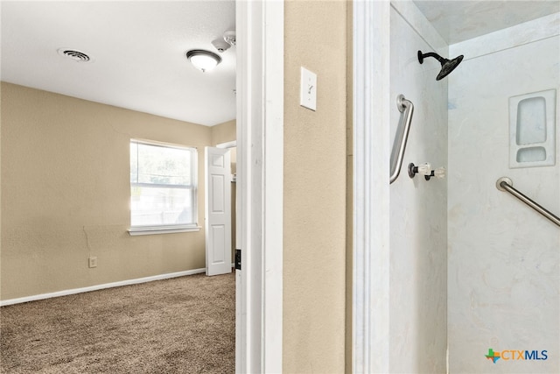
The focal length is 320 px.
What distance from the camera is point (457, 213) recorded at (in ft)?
6.40

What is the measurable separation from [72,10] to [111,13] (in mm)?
247

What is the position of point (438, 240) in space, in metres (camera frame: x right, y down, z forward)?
(0.92, 0.31, 1.85)

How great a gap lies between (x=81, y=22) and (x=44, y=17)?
0.75 feet

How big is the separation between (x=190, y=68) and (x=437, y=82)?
7.25 ft

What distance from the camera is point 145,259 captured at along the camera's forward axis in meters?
4.43

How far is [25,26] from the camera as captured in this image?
230 cm

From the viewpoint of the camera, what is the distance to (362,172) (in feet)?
3.27

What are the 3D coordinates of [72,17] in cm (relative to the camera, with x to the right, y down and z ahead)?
(-142, -116, 218)

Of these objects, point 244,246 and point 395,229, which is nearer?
point 244,246

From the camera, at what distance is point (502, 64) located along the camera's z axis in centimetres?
182

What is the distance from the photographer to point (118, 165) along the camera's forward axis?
4.21m

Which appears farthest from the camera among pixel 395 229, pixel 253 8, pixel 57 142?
pixel 57 142

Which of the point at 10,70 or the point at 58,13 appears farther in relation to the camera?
the point at 10,70

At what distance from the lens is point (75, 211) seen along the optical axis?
3.85 metres

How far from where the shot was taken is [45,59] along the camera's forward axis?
2844 mm

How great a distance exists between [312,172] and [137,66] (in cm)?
269

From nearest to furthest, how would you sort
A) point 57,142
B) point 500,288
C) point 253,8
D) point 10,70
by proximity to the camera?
point 253,8 → point 500,288 → point 10,70 → point 57,142

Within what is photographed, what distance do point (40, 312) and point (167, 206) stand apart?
199 centimetres

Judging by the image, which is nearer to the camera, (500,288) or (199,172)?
(500,288)

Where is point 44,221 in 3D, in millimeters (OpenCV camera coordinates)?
(-2678, 388, 3621)

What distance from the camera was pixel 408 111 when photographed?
4.66ft

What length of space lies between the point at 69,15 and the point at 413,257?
8.66 feet
